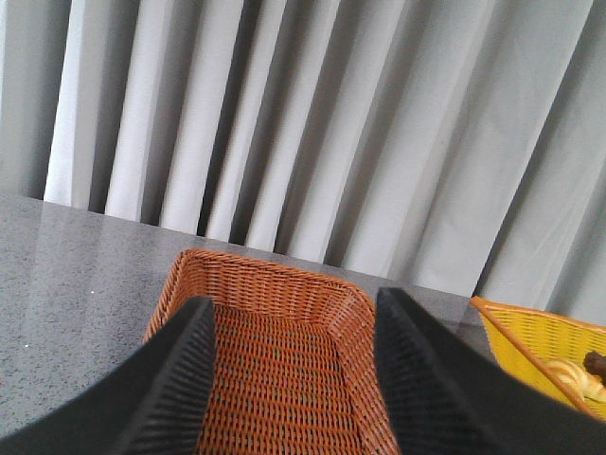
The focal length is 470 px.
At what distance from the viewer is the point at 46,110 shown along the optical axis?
71.7 centimetres

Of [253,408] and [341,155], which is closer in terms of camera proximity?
[253,408]

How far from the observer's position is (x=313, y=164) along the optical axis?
766mm

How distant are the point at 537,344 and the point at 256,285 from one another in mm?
431

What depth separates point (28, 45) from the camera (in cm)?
66.6

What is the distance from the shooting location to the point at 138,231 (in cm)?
71.0

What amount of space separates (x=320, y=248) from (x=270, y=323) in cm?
26.6

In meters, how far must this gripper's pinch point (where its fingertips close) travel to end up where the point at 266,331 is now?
0.435

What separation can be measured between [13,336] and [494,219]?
69.1 centimetres

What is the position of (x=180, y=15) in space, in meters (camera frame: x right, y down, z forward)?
(-0.178, -0.279, 0.680)

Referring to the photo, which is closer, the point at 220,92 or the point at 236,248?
the point at 220,92

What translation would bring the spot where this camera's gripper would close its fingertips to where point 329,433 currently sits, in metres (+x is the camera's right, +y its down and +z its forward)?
(0.023, 0.166, 0.301)

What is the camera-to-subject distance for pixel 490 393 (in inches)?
2.75

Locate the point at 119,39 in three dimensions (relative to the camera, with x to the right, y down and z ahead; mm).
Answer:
(-270, -249, 693)

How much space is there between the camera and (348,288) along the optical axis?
1.908 feet

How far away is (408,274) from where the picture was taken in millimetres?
847

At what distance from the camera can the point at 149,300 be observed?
1.791 ft

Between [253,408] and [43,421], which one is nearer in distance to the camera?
[43,421]

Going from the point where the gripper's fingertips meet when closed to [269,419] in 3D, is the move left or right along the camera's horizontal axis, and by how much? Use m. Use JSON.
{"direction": "left", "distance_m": 0.029}

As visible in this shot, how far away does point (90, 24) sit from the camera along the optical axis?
65.3 centimetres

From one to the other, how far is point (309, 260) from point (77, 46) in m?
0.477

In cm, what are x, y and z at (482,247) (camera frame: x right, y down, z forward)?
(30.6, 6.6, 80.2)

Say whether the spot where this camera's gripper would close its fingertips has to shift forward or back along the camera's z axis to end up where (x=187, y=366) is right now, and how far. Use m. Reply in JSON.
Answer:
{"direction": "back", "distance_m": 0.027}

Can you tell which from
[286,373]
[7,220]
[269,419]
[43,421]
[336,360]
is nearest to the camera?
[43,421]

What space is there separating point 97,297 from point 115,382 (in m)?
0.497

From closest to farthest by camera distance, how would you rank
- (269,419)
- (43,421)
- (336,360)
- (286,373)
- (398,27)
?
(43,421) < (269,419) < (286,373) < (336,360) < (398,27)

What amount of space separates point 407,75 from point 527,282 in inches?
15.49
